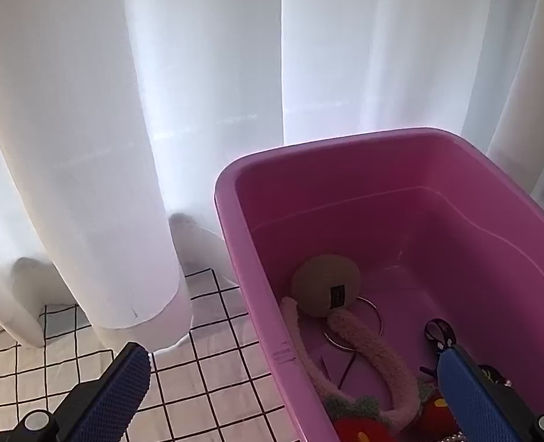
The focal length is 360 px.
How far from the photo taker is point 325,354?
362mm

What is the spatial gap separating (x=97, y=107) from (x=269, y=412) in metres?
0.306

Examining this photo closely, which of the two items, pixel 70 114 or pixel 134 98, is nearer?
pixel 70 114

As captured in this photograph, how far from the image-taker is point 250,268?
21.3cm

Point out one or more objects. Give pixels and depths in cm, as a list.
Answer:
- checked tablecloth [189,434]: 30.3 cm
- pink plastic bin [230,217]: 24.3 cm

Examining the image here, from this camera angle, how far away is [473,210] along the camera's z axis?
322 mm

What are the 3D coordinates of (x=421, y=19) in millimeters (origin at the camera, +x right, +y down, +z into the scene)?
(127, -180, 263)

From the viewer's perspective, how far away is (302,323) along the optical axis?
38.8 centimetres

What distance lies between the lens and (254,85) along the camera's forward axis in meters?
0.267

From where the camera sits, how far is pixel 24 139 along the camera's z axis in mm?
174

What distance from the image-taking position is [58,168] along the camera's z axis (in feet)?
0.638

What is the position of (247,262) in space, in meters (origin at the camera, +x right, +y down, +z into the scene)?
(-0.015, 0.025, 0.216)

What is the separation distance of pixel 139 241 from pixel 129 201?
0.038 meters

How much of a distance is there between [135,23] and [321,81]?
0.168m

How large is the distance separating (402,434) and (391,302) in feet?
0.529

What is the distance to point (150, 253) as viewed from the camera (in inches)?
11.39

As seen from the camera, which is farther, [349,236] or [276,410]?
[349,236]
